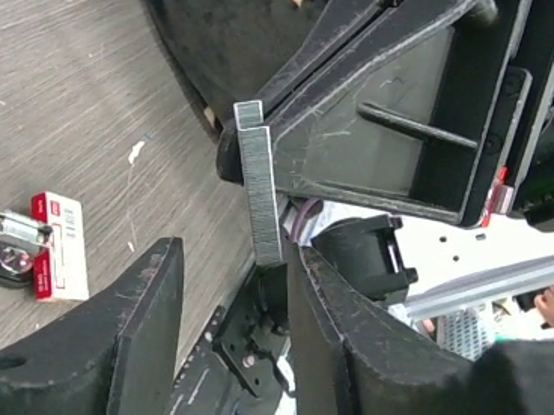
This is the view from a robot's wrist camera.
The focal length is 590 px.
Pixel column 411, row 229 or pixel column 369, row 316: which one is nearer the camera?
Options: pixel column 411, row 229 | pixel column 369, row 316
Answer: pixel column 369, row 316
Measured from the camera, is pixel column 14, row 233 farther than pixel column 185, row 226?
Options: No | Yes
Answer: No
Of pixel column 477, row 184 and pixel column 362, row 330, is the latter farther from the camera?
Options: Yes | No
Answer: No
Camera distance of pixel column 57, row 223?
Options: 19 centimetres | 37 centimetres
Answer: 37 centimetres
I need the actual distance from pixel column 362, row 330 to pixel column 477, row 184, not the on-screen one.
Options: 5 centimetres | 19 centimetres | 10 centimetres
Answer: 10 centimetres
